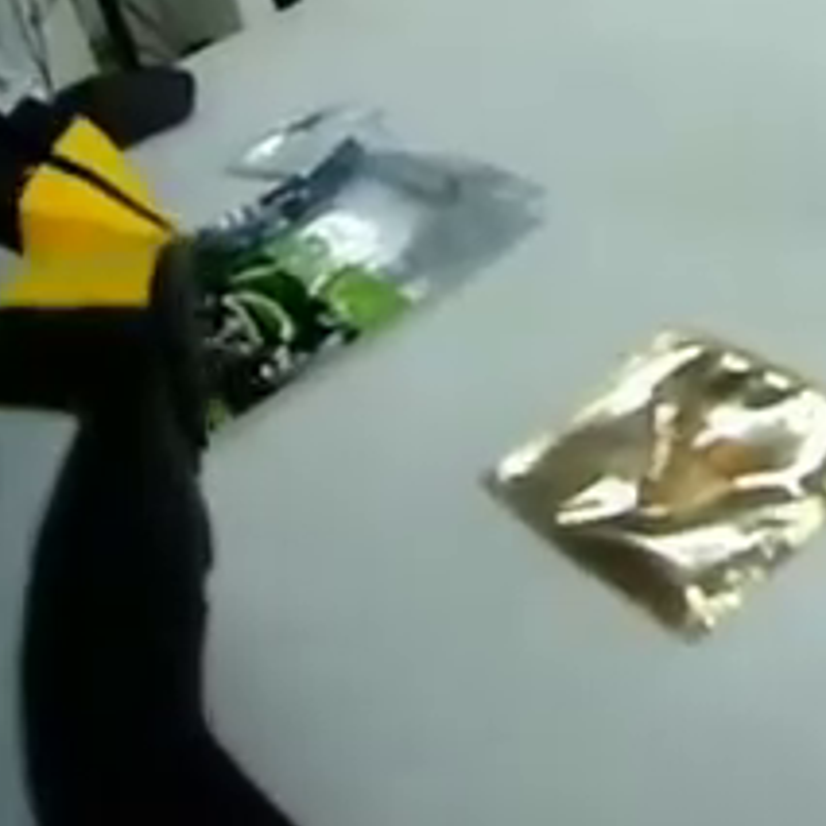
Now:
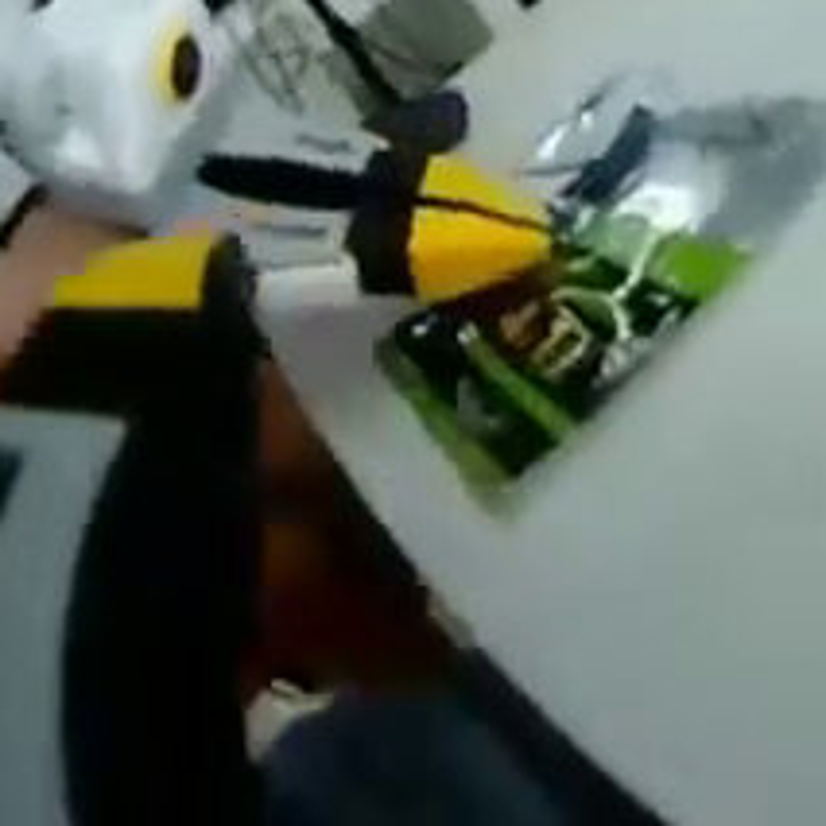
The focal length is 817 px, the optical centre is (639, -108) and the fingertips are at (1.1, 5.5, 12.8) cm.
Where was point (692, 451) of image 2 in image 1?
[328, 467]
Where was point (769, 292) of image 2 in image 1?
[424, 342]
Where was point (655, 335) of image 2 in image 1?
[315, 353]
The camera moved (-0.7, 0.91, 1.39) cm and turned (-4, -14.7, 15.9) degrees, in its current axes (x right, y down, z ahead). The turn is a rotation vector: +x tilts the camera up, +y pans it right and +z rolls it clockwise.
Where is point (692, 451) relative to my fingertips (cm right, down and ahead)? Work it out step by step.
Same point in image 1: (328, 467)
Lens distortion: too large to triangulate
Estimated depth ≈ 14.9 cm
Right of the camera ≈ 1.2 cm
Down from the camera ≈ 12.3 cm
From the fingertips = (right, down, depth) - fingertips = (1.2, 12.3, 14.9) - (1.1, 5.5, 12.8) = (0.1, 6.8, 2.1) cm
Between the fingers? no
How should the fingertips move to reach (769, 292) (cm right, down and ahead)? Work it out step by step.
Same point in image 1: (424, 342)
Lens distortion: too large to triangulate
Estimated depth ≈ 18.5 cm
Right of the camera ≈ 3.3 cm
Down from the camera ≈ 10.0 cm
From the fingertips = (right, down, depth) - fingertips = (3.3, 10.0, 18.5) - (1.1, 5.5, 12.8) = (2.2, 4.5, 5.7) cm
Between the fingers? no
